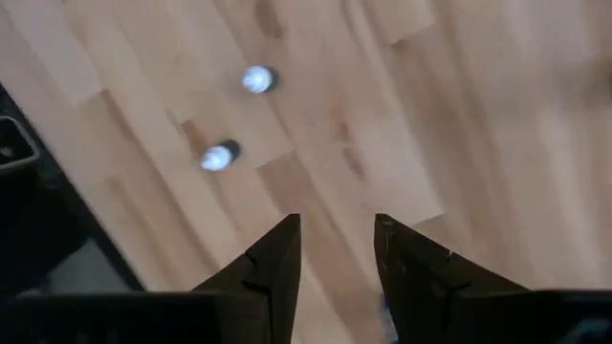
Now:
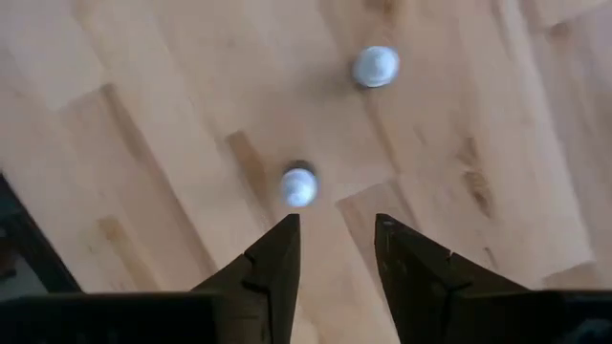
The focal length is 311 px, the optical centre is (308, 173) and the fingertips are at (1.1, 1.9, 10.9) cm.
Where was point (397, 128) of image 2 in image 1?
[292, 117]
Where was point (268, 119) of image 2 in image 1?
[206, 111]
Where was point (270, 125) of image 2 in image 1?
[208, 115]
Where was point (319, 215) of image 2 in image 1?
[245, 177]
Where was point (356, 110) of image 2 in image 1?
[262, 105]
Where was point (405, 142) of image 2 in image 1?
[299, 127]
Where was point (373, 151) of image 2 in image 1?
[277, 133]
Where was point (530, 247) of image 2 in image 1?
[397, 204]
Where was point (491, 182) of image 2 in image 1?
[364, 156]
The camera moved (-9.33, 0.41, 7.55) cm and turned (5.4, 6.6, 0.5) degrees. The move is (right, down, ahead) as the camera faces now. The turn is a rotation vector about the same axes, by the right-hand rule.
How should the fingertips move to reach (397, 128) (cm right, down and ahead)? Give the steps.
In image 1: (292, 117)
Lens distortion: small
Without the rotation = (292, 117) rotated by (-5.4, -6.6, -0.5) degrees = (256, 147)
Disparity in x = 256 − 397 = -141 px
Pixels from centre = 256 − 308 = -52 px
Depth = (focal length × move right − pixels from centre × move ahead) ÷ disparity = (311 × (-9.33) − (-52) × 7.55) ÷ (-141) = (-2901.63 − (-392.6)) ÷ (-141) = -2509.03 ÷ (-141) = 17.8 cm
Right of the camera = (x − centre x) × depth ÷ focal length = (397 − 308) × 17.8 ÷ 311 = 5.1 cm
Down from the camera = (y − centre y) × depth ÷ focal length = (128 − 173) × 17.8 ÷ 311 = -2.6 cm
From the fingertips = (right, down, depth) − fingertips = (5.1, -2.6, 17.8) − (1.1, 1.9, 10.9) = (4.0, -4.5, 6.9) cm
Between the fingers? no
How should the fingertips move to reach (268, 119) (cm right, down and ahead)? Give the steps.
In image 1: (206, 111)
Lens distortion: small
Without the rotation = (206, 111) rotated by (-5.4, -6.6, -0.5) degrees = (166, 140)
Disparity in x = 166 − 268 = -102 px
Pixels from centre = 166 − 308 = -142 px
Depth = (focal length × move right − pixels from centre × move ahead) ÷ disparity = (311 × (-9.33) − (-142) × 7.55) ÷ (-102) = (-2901.63 − (-1072.1)) ÷ (-102) = -1829.53 ÷ (-102) = 17.9 cm
Right of the camera = (x − centre x) × depth ÷ focal length = (268 − 308) × 17.9 ÷ 311 = -2.3 cm
Down from the camera = (y − centre y) × depth ÷ focal length = (119 − 173) × 17.9 ÷ 311 = -3.1 cm
From the fingertips = (right, down, depth) − fingertips = (-2.3, -3.1, 17.9) − (1.1, 1.9, 10.9) = (-3.4, -5.0, 7.0) cm
Between the fingers? no
